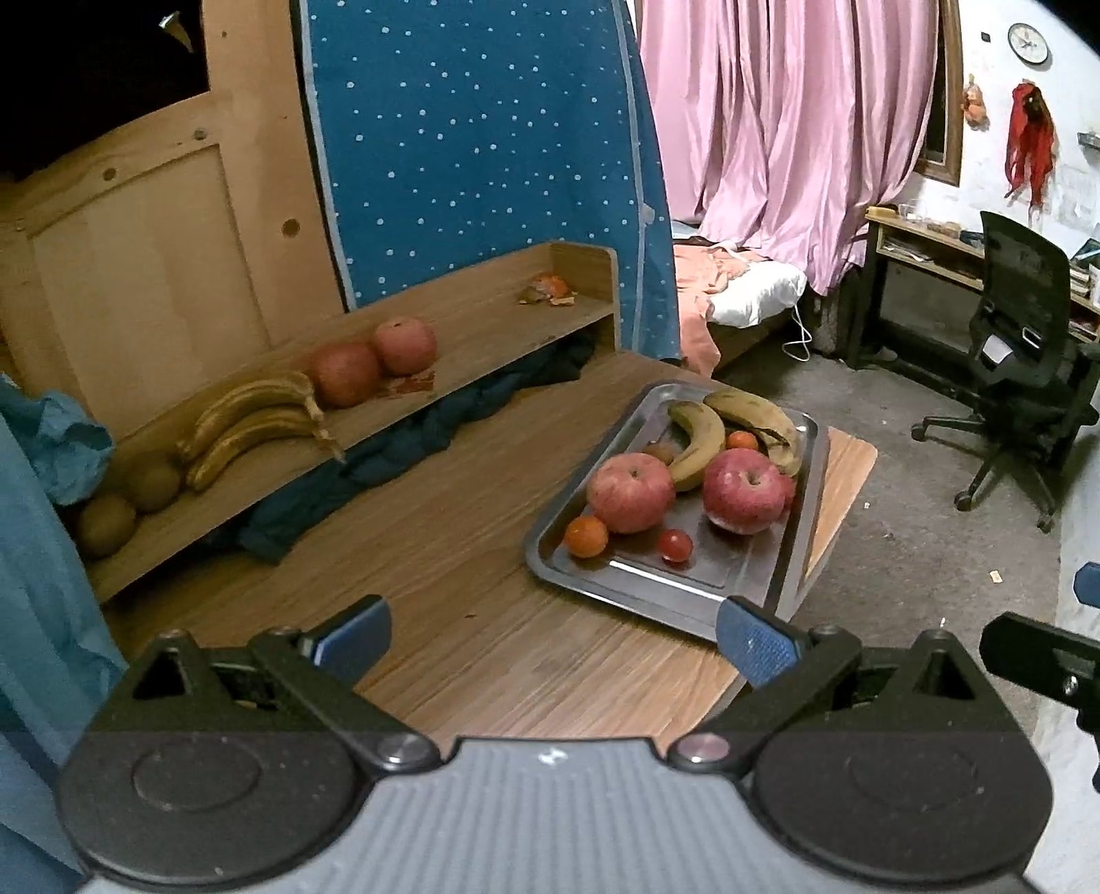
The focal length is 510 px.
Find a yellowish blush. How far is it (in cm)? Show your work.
Pixel: (629, 491)
Edge pixels: (602, 522), (662, 462)
Size in the image = sqrt((662 - 602)^2 + (522 - 462)^2) = 85 px
Real size ≈ 6.6 cm
Distance = focal length * real size / size in the image = 510 * 6.6 / 85 = 39.6 cm
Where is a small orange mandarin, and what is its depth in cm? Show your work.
Pixel: (586, 536)
Edge pixels: (569, 554), (601, 522)
Size in the image = sqrt((601 - 569)^2 + (554 - 522)^2) = 45 px
Real size ≈ 3.4 cm
Distance = focal length * real size / size in the image = 510 * 3.4 / 45 = 38.5 cm
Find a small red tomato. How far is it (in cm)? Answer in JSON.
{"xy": [675, 544], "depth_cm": 37.2}
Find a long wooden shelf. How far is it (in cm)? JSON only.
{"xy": [474, 322], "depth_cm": 59.8}
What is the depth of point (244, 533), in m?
0.39
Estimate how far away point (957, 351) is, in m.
1.78
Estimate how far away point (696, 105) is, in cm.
200.3
